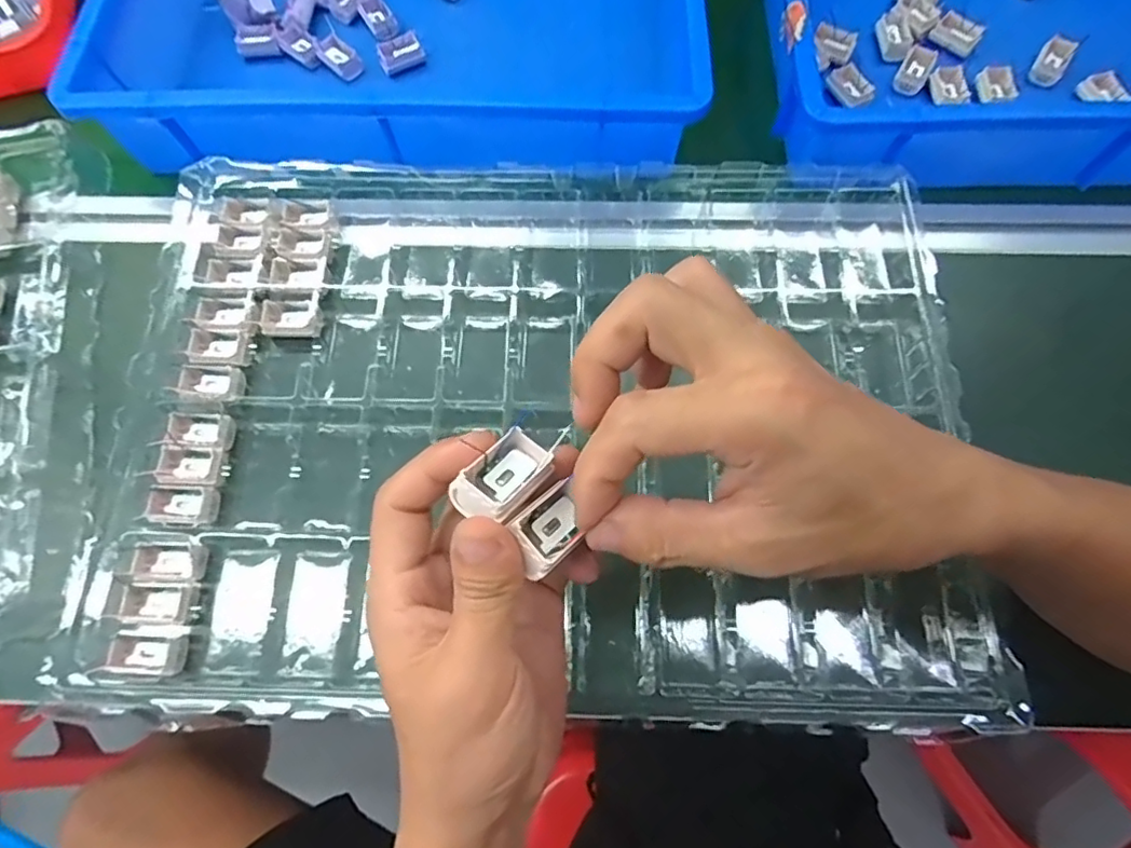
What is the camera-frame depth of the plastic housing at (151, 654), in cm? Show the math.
Opposite edges: (107, 653), (187, 655)
True span across the line of sight: about 4.4 cm
Apparent span = sqrt((187 - 107)^2 + (655 - 653)^2) = 80 px
Focal length: about 620 px
Depth = focal length * true span / apparent span = 620 * 4.4 / 80 = 34.1 cm
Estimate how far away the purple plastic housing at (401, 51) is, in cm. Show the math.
Opposite edges: (380, 63), (422, 46)
True span across the line of sight: about 3.7 cm
Apparent span = sqrt((422 - 380)^2 + (63 - 46)^2) = 45 px
Depth = focal length * true span / apparent span = 620 * 3.7 / 45 = 51.0 cm
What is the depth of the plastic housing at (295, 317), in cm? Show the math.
Opposite edges: (260, 315), (323, 315)
True span across the line of sight: about 4.1 cm
Apparent span = 323 - 260 = 63 px
Depth = focal length * true span / apparent span = 620 * 4.1 / 63 = 40.3 cm
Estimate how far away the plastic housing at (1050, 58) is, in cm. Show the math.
Opposite edges: (1066, 37), (1038, 86)
True span across the line of sight: about 4.5 cm
Apparent span = sqrt((1066 - 1038)^2 + (86 - 37)^2) = 56 px
Depth = focal length * true span / apparent span = 620 * 4.5 / 56 = 49.8 cm
